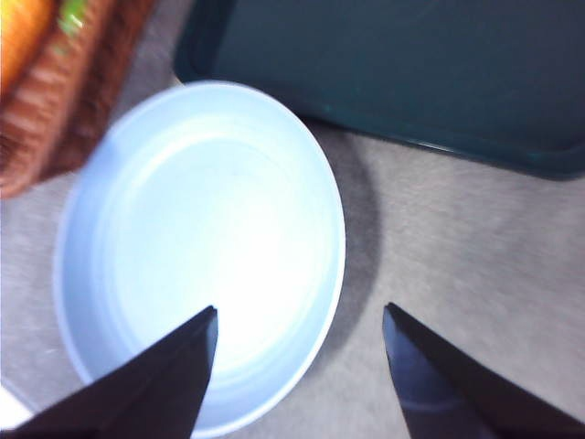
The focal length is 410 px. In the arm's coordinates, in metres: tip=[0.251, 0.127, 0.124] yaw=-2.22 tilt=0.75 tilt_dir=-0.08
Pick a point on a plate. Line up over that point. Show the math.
Plate: at (201, 238)
Going straight down, the gripper lands at: (386, 319)
Gap right in the picture ≈ -0.115 m
Gap up in the picture ≈ 0.049 m
Picture right, in the arm's axes = (cos(yaw), sin(yaw)) = (cos(-2.22), sin(-2.22)) = (-0.605, -0.797)
Picture up, in the arm's axes = (-sin(yaw), cos(yaw)) = (0.797, -0.605)
Move = gap right × picture right + gap up × picture up = -0.115 × (-0.605, -0.797) + 0.049 × (0.797, -0.605) = (0.109, 0.062) m
Goal = tip + move = (0.251, 0.127) + (0.109, 0.062) = (0.360, 0.189) m
Length of the move = √(0.109² + 0.062²) = 0.125 m
Lined up before moving (within 0.02 m)? 0.125 ≥ 0.02, so no
